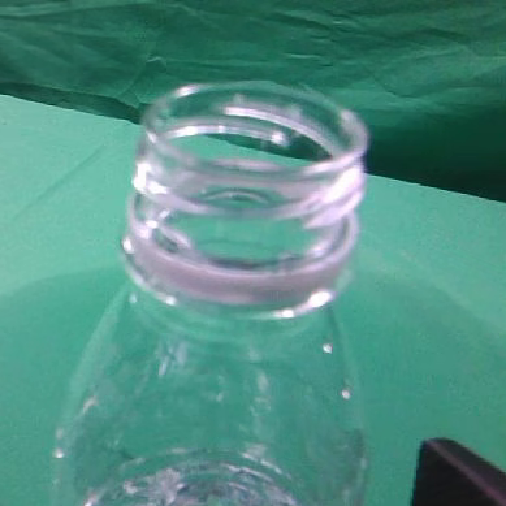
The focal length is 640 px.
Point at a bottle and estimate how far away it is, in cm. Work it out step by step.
Location: (239, 325)
Opposite edges: (85, 352), (344, 353)
Size in the image = √((344 - 85)² + (353 - 352)²) = 259 px
True size ≈ 12.6 cm
Depth = focal length × true size / size in the image = 640 × 12.6 / 259 = 31.1 cm
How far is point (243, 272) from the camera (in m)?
0.36
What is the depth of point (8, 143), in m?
0.49
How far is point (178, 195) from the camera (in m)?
0.43
